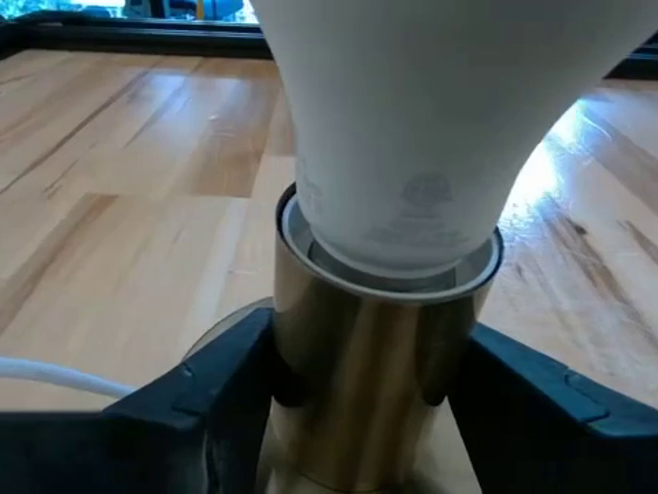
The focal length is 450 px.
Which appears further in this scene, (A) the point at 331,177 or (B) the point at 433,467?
(B) the point at 433,467

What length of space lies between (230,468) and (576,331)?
0.493 ft

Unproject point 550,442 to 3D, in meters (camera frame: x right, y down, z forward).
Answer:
(0.031, 0.027, 0.063)

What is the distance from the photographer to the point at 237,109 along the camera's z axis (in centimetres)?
33.8

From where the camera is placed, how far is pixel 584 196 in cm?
25.7

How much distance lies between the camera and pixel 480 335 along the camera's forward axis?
89mm

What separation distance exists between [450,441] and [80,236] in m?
0.173

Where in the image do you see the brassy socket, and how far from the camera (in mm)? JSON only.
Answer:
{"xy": [377, 364], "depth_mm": 79}

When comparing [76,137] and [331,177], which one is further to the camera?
[76,137]

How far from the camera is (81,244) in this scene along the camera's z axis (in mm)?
190

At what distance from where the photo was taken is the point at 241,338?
0.280ft

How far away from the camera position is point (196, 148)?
0.276 m

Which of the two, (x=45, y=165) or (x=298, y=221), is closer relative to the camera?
(x=298, y=221)

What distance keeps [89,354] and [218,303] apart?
47mm

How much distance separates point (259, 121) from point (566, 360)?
24.6 centimetres

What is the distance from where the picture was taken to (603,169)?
0.947 feet

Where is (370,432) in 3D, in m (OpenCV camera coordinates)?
(0.009, 0.039, 0.093)

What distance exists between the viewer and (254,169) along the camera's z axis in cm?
25.8
